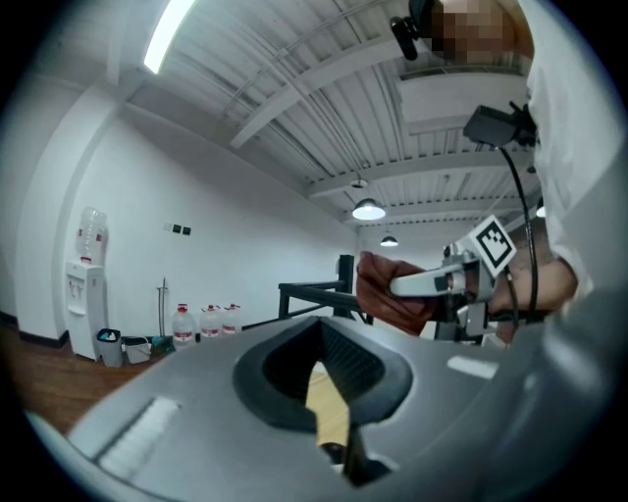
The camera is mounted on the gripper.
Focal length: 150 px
Prompt: Between the cloth @ column 384, row 289 and the spot at column 444, row 240, what's closest to the camera?
Response: The cloth @ column 384, row 289

Prompt: I need to know which is nearer the camera, the spot at column 329, row 207 or the spot at column 187, row 211.
Response: The spot at column 187, row 211

Prompt: Tell me the distance from the camera to the spot at column 341, row 314. (in feet)
Response: 5.2 ft

Prompt: Which is closer: the spot at column 310, row 142, the spot at column 284, row 266?
Response: The spot at column 310, row 142

Prompt: What's the range from the camera to the spot at column 432, row 144 (feet)?
Response: 5.0 ft

